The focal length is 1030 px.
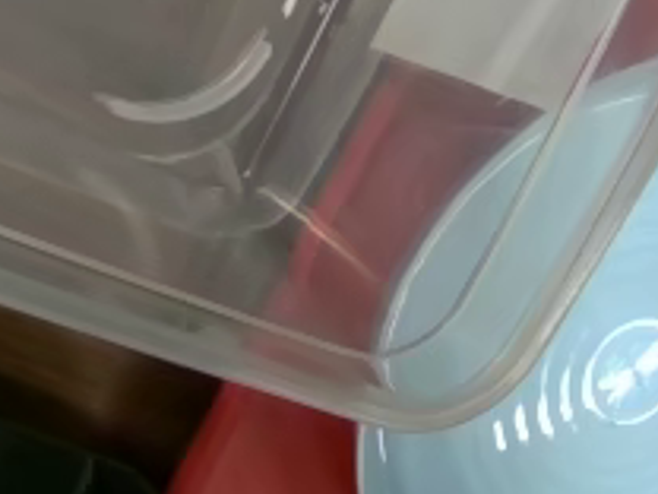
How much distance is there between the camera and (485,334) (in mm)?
155

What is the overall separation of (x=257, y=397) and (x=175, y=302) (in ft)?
0.128

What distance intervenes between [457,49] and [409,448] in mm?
121

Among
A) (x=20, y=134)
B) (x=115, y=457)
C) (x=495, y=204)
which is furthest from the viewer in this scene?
(x=115, y=457)

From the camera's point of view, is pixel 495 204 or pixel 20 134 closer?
pixel 495 204

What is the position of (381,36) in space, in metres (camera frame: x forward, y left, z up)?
(0.234, -0.011, 0.047)

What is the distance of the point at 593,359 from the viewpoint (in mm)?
296

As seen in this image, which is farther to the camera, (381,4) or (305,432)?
(305,432)

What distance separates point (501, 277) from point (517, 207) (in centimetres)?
1.1

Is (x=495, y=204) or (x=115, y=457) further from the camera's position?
(x=115, y=457)

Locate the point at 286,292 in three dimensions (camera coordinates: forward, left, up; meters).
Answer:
(0.240, 0.011, -0.011)

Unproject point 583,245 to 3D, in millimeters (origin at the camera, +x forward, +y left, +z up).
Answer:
(151, -35, 0)

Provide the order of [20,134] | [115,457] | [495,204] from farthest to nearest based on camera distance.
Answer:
[115,457]
[20,134]
[495,204]

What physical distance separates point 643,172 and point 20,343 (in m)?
0.146

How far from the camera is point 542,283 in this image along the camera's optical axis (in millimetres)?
153

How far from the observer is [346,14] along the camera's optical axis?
23.4cm

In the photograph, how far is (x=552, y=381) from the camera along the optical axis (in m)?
0.292

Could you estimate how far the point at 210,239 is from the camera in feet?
0.781

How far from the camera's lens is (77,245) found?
22.6 cm

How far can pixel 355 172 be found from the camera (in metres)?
0.237

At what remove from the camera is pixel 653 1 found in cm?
15.2

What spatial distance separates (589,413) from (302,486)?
0.282 ft

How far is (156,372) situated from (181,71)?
74mm
